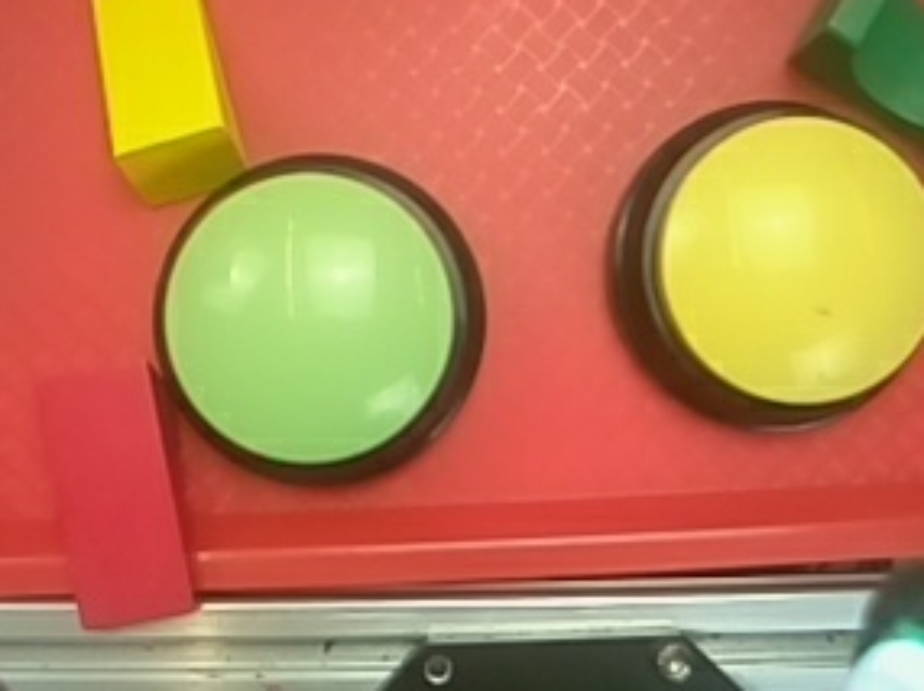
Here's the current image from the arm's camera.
Suppose a robot drags the small yellow wedge-shaped block at (166, 79) a little to the right. Relative to the image, is that away from the centre or toward the centre?
toward the centre

Suppose the image is cut down the middle and the two halves trade places. Would the small yellow wedge-shaped block at (166, 79) then sit in the left-hand half?
no

